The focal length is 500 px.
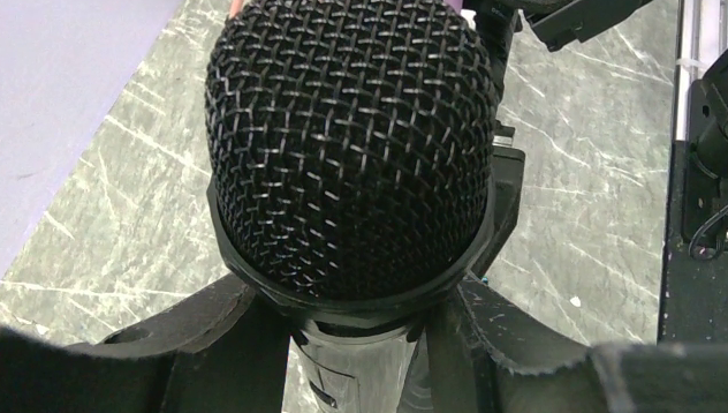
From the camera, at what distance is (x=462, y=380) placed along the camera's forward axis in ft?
0.243

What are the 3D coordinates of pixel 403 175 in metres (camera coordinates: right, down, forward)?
(0.005, -0.004, 0.066)

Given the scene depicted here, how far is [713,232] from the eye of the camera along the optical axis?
45.8 cm

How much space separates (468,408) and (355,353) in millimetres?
40

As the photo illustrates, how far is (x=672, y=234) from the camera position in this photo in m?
0.474

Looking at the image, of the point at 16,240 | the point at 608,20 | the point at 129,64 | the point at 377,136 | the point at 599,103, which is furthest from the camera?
the point at 129,64

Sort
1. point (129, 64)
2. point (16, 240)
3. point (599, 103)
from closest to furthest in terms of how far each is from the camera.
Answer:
point (599, 103), point (16, 240), point (129, 64)

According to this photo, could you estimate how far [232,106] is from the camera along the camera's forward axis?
67 millimetres

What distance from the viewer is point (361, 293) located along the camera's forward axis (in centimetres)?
7.9

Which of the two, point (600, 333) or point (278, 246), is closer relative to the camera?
point (278, 246)

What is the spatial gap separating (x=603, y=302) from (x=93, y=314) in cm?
53.3

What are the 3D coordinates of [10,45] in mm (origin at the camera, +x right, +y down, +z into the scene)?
(-401, -183, 570)

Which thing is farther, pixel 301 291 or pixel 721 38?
pixel 721 38

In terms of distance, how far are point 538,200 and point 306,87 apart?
0.493m

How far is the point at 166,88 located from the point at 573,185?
54.7cm

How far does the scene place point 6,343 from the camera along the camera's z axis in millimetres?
38

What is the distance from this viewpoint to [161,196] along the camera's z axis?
0.614m

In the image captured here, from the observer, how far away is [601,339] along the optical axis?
449mm

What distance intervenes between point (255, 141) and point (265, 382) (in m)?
0.058

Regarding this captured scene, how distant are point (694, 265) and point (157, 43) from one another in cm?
74.4

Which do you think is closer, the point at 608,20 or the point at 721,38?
the point at 608,20

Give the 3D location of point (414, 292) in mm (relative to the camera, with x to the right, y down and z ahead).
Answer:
(8, 14, 81)

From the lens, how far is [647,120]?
535 millimetres
